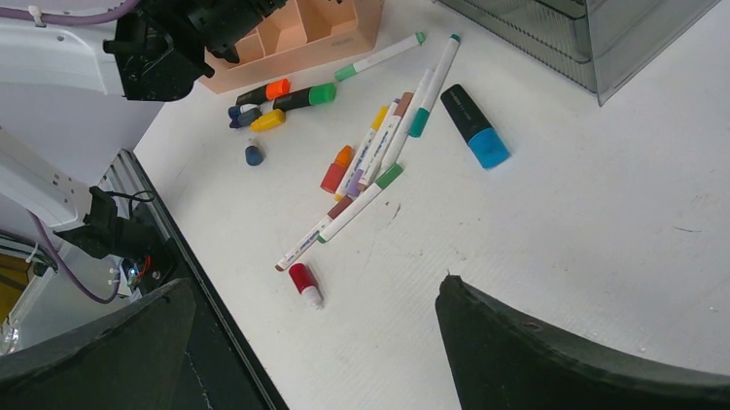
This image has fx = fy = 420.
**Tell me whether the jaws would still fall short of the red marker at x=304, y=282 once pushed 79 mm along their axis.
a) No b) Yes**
b

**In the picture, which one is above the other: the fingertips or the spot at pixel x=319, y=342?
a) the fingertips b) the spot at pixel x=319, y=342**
a

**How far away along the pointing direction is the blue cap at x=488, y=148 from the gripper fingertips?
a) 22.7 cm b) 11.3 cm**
a

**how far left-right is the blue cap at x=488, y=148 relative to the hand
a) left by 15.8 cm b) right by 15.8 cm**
b

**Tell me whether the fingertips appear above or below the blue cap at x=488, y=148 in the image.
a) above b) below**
b

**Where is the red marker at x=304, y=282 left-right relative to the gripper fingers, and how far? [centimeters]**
left by 1.4 cm

